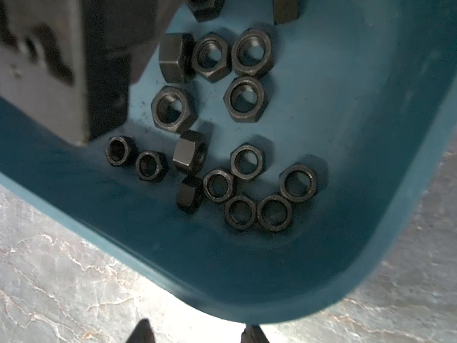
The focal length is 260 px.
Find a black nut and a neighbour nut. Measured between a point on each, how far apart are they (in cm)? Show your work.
Black nut: pixel (178, 43), depth: about 13.8 cm
Neighbour nut: pixel (189, 156), depth: about 14.0 cm
Difference across the image: about 5.7 cm
Depth difference = 14.0 - 13.8 = 0.2 cm
Distance = sqrt(difference across the image^2 + depth difference^2) = sqrt(5.7^2 + 0.2^2) = 5.7 cm
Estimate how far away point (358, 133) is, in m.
0.124
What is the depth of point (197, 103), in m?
0.152
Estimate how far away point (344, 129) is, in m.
0.126
